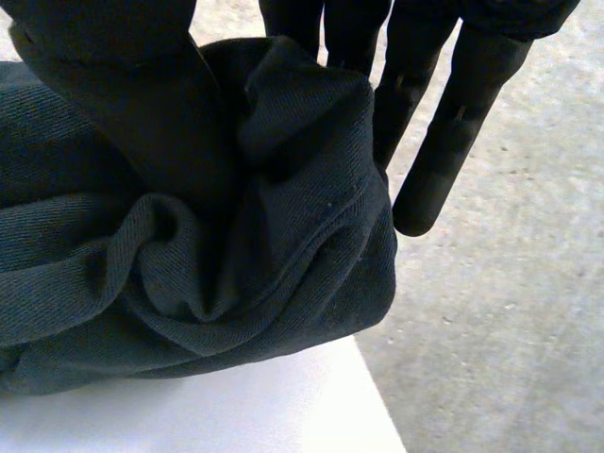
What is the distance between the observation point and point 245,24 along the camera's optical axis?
0.443 meters

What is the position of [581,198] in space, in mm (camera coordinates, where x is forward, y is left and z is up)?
(577, -443, 39)

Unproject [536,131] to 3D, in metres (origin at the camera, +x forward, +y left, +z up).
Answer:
(0.533, -0.344, 0.133)

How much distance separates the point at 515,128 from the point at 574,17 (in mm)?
154

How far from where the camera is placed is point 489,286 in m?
0.603

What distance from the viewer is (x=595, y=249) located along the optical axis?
60.9 cm

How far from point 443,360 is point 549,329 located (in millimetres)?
199

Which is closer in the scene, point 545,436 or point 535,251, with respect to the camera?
point 535,251

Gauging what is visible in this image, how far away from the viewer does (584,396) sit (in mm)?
708

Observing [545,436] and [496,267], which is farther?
[545,436]

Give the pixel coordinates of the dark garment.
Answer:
[190, 265]

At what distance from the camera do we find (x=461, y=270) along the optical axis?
1.925ft

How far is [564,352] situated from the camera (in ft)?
2.192

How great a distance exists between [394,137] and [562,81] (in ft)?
1.704

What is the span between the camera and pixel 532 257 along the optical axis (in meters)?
0.597

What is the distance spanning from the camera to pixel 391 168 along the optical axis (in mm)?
522

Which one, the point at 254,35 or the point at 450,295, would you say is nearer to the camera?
the point at 254,35

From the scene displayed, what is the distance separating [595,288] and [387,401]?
1.336 feet
